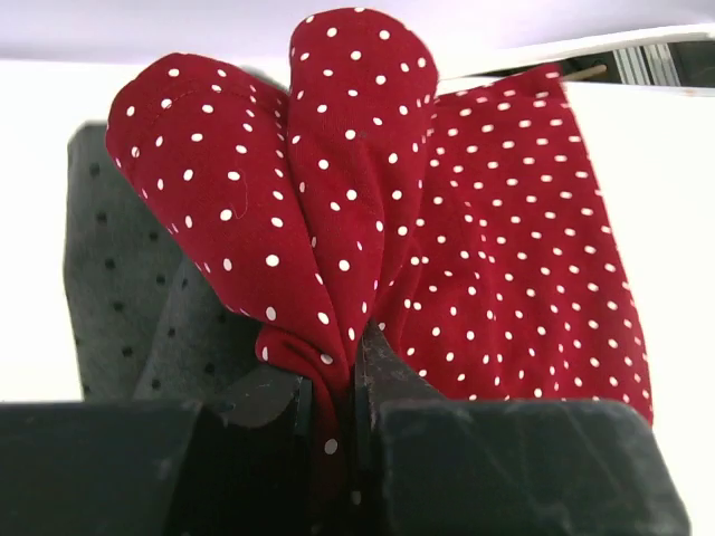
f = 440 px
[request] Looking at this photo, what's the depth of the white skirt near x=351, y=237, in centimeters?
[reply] No white skirt visible
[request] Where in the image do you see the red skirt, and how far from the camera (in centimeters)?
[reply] x=334, y=201, 11.2cm
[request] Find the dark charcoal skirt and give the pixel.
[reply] x=116, y=279
